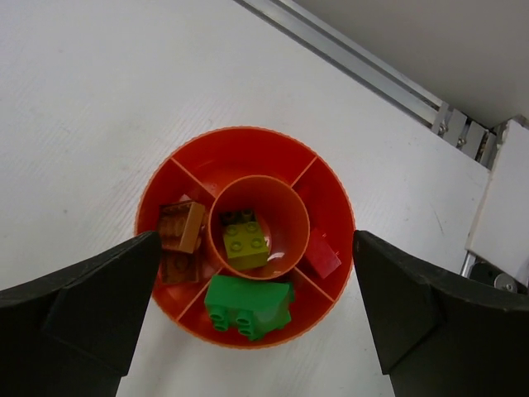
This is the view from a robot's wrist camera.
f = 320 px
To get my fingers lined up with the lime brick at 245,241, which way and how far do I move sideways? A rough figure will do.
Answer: 10 millimeters left.
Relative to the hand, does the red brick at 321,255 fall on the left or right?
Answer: Hmm, right.
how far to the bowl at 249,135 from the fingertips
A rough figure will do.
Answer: I estimate 107 millimeters.
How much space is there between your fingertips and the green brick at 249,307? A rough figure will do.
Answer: 54 millimeters, roughly.
